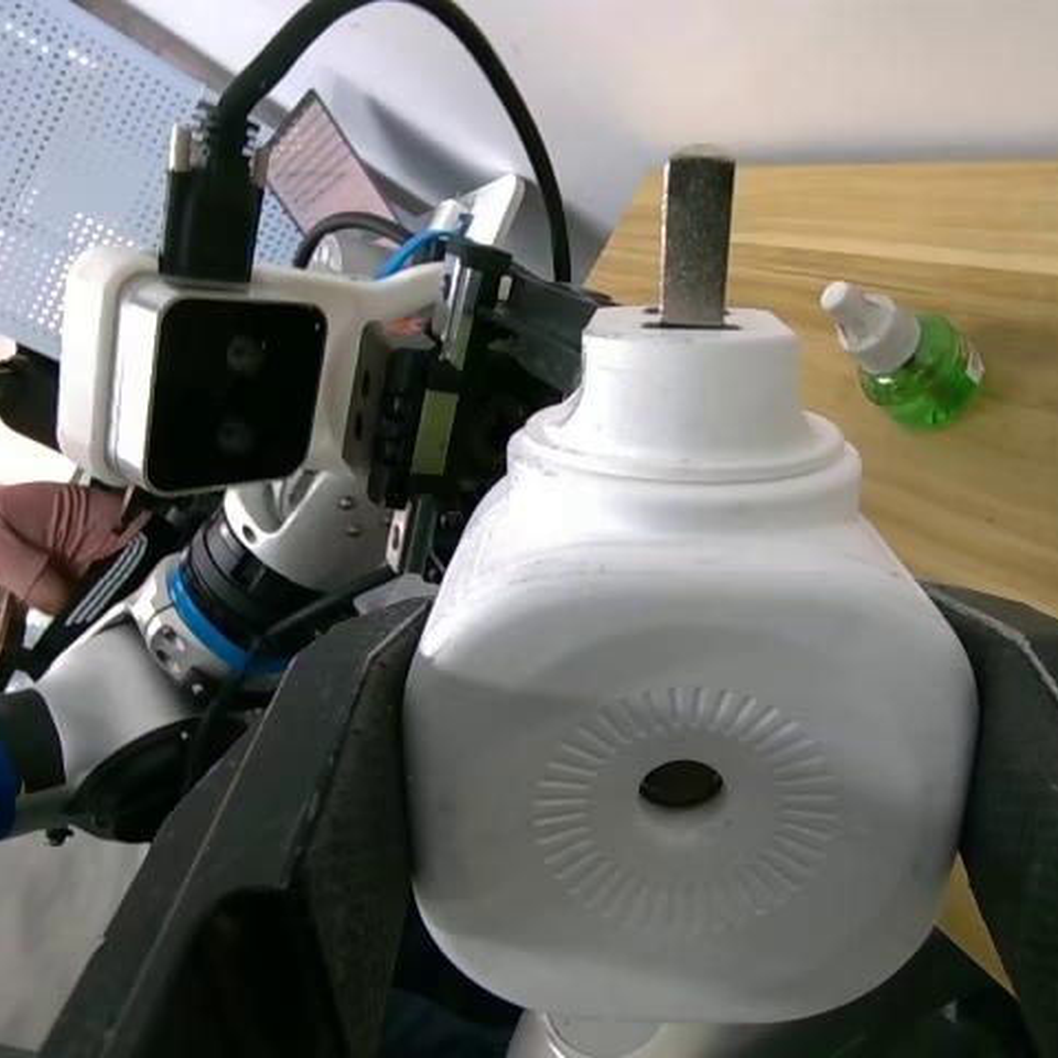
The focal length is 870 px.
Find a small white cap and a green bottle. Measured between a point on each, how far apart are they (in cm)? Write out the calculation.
Small white cap: pixel (878, 331), depth ≈ 34.4 cm
Green bottle: pixel (918, 369), depth ≈ 35.5 cm
Offset across the image ≈ 2.4 cm
Depth offset = 35.5 - 34.4 = 1.1 cm
Straight-line distance = sqrt(offset across the image^2 + depth offset^2) = sqrt(2.4^2 + 1.1^2) = 2.6 cm
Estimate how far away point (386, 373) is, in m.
0.19
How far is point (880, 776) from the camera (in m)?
0.08
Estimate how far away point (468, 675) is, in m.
0.08
